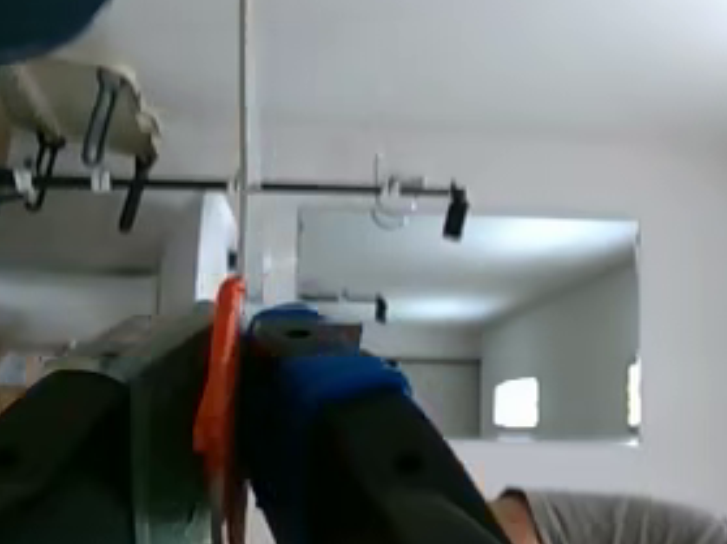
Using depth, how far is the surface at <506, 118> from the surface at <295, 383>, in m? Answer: 2.442 meters.
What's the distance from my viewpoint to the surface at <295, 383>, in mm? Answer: 103 millimeters.
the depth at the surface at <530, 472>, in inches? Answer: 98.3 inches.
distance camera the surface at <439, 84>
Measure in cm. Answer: 231.3 centimeters.
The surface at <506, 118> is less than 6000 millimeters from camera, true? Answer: Yes.
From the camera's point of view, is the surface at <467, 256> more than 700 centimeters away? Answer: No.
